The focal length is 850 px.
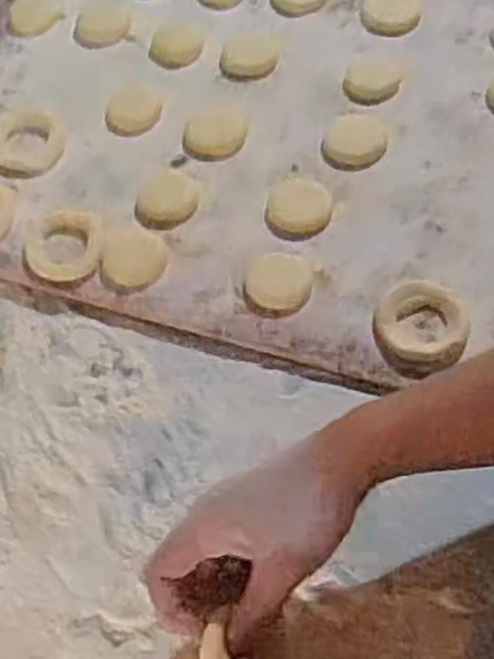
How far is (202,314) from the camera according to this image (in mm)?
631

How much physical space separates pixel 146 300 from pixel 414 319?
0.20m

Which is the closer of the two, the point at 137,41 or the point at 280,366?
the point at 280,366

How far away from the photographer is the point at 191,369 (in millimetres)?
612

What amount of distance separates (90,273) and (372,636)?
33.3 cm

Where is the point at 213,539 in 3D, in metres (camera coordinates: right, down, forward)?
(-0.017, 0.108, 0.435)

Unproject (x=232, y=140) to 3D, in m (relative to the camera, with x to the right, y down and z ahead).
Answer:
(-0.012, -0.157, 0.721)

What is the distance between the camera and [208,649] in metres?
0.43

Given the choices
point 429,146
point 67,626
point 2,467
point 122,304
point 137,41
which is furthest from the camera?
point 137,41

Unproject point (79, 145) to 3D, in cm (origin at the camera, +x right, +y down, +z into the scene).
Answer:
(-14.0, -15.4, 72.9)

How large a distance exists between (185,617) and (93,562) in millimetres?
111

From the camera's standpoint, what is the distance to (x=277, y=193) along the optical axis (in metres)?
0.69

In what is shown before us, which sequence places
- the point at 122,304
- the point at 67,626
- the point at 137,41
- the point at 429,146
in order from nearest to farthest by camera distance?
1. the point at 67,626
2. the point at 122,304
3. the point at 429,146
4. the point at 137,41

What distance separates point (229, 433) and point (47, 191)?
261 millimetres

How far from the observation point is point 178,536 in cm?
43.9

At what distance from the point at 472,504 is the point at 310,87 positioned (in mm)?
396

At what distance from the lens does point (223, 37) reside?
78.3cm

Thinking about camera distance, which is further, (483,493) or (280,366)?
(280,366)

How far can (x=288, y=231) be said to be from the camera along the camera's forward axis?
66.5 centimetres

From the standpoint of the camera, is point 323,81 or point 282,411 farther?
point 323,81

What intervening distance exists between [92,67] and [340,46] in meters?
0.22

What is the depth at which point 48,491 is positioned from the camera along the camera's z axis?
0.56 m

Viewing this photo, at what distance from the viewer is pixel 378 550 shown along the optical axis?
52.8cm
